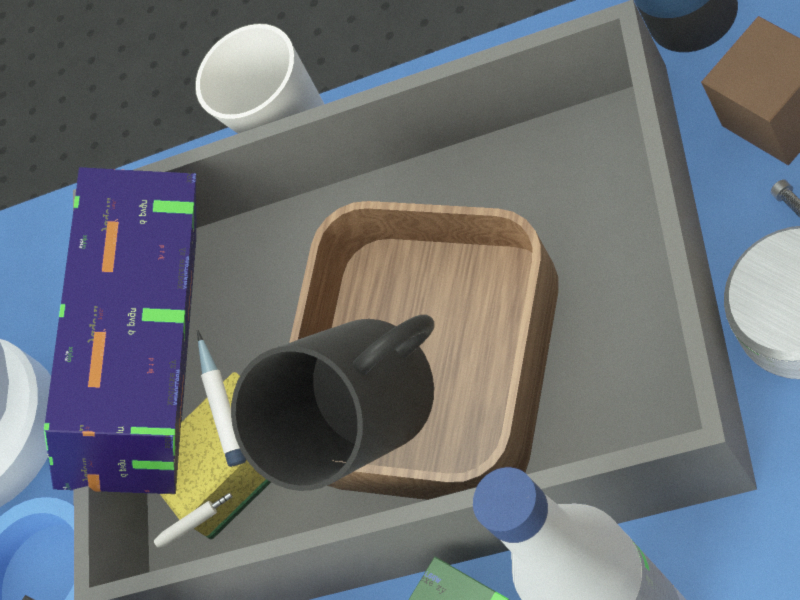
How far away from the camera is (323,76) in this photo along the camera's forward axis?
6.821ft

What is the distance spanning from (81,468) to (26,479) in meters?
0.140

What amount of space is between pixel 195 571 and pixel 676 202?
0.351 m

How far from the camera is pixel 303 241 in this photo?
1172 millimetres

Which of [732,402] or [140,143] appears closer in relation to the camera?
[732,402]

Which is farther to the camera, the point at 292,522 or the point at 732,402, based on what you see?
the point at 292,522

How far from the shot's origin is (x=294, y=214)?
1185 mm

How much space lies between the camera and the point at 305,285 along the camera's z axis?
3.448 ft

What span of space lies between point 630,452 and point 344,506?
0.217 m

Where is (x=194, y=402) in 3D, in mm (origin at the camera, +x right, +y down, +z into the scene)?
(-137, 68, 1150)

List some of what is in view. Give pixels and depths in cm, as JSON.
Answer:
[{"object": "mug", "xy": [317, 408], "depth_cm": 104.6}, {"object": "box", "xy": [123, 333], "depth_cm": 105.6}]

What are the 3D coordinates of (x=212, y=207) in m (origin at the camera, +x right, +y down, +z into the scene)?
(-0.130, -0.064, 1.194)

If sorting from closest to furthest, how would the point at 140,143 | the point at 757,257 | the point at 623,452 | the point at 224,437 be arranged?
1. the point at 623,452
2. the point at 757,257
3. the point at 224,437
4. the point at 140,143

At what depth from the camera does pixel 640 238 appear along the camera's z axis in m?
1.068

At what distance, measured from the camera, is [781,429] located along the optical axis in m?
0.981

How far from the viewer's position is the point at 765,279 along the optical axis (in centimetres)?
98.6

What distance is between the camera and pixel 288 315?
1.150 meters

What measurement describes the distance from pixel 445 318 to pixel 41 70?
4.427 feet
